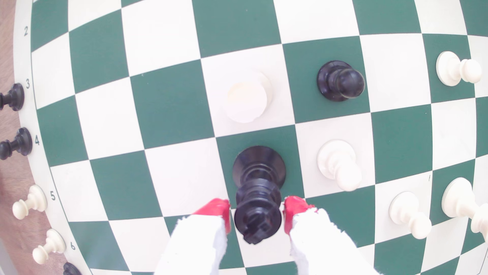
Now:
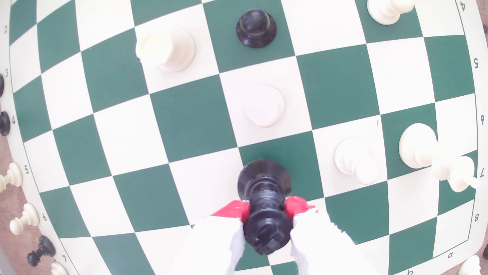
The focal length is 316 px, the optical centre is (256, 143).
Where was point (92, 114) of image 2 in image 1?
[143, 151]
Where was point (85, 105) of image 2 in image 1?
[135, 139]
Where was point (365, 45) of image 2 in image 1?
[430, 105]
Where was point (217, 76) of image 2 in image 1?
[293, 126]
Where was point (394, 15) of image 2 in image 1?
[458, 79]
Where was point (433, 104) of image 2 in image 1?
[474, 160]
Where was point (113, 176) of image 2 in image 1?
[165, 217]
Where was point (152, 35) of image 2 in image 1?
[242, 83]
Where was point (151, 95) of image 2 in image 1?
[217, 138]
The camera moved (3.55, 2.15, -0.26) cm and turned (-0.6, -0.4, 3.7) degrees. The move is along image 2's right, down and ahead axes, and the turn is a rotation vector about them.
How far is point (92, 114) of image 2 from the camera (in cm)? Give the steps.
In image 1: (143, 151)
Lens distortion: too large to triangulate
Depth by eye ≈ 15.1 cm
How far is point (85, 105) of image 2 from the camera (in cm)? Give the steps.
In image 1: (135, 139)
Lens distortion: too large to triangulate
Depth by eye ≈ 15.0 cm
